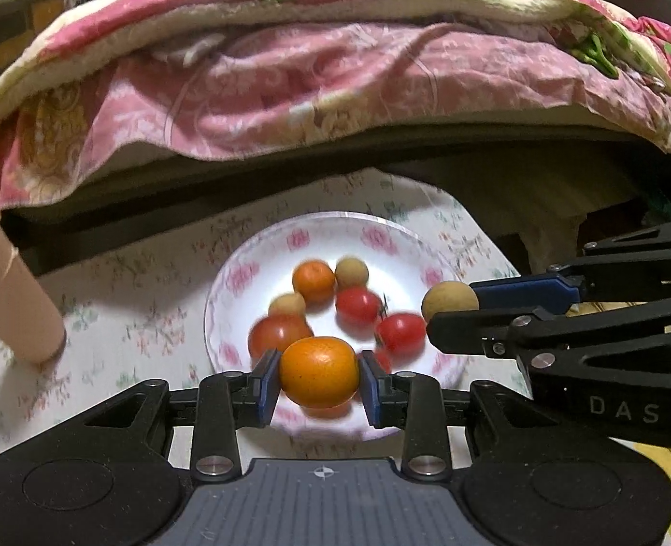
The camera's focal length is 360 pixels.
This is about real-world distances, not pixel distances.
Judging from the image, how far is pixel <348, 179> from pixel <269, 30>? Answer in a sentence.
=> Pixel <269, 30> lies at a distance from pixel <348, 179> of about 15 cm.
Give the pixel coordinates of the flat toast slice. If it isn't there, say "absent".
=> absent
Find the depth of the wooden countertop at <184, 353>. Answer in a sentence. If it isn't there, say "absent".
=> absent
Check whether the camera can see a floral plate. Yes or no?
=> yes
